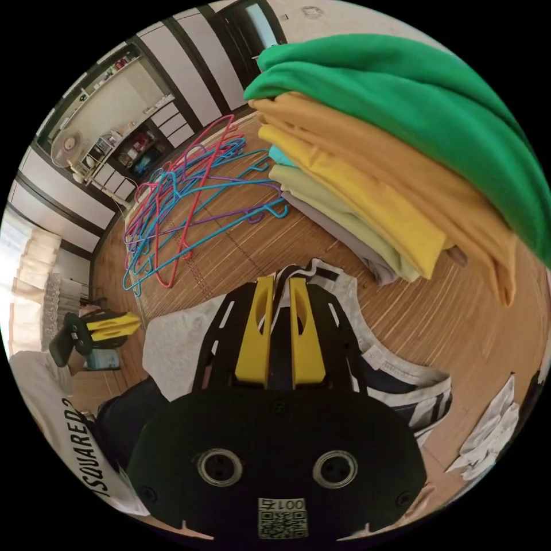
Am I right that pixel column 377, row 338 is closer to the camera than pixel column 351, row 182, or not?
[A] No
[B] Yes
A

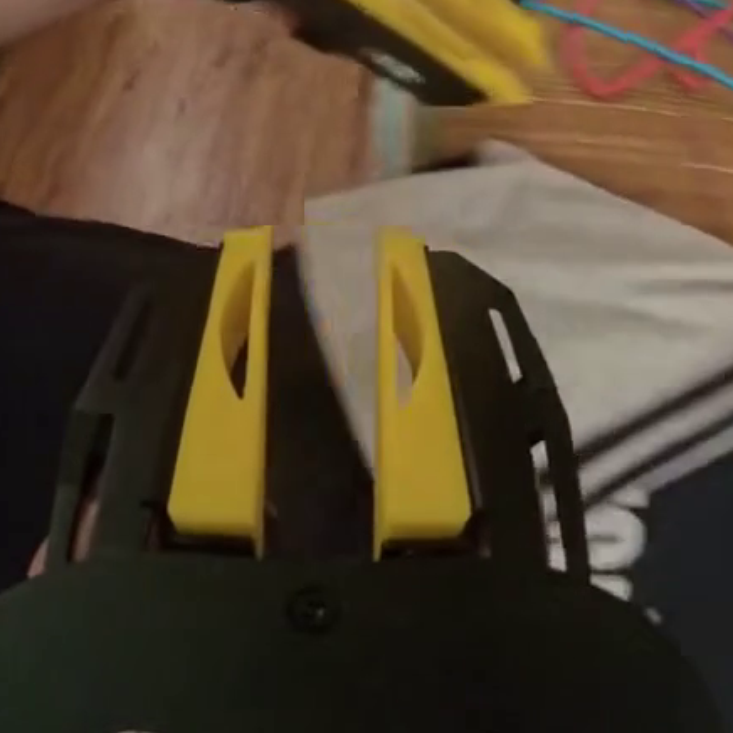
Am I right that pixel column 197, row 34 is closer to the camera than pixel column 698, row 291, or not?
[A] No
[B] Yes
A

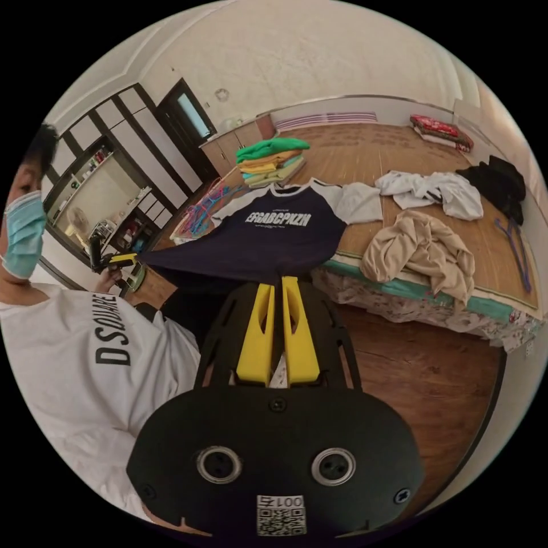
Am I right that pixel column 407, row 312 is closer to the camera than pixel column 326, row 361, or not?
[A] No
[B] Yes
A

